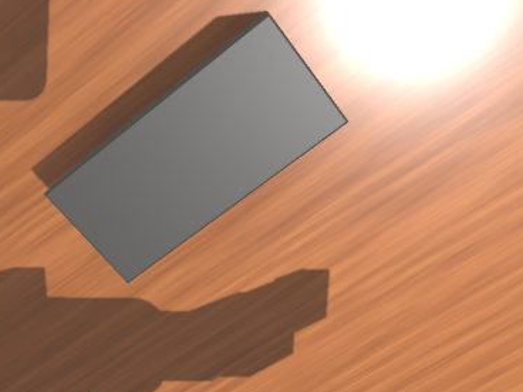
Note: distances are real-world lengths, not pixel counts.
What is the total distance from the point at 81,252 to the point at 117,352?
5.4 centimetres

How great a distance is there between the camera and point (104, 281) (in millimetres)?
258

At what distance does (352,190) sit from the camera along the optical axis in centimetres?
24.4

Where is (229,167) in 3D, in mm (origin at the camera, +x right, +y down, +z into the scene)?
(-11, -9, 184)

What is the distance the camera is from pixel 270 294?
261mm

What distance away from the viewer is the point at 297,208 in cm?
24.7

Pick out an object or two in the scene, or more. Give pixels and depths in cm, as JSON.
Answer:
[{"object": "box", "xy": [198, 149], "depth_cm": 18.2}]

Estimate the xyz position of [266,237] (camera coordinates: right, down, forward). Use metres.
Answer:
(0.002, 0.019, 0.252)

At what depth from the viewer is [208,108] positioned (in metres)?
0.18

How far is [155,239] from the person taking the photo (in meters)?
0.19

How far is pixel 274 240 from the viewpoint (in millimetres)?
252

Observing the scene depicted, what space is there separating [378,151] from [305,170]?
0.03 meters

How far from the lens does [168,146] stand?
0.18m
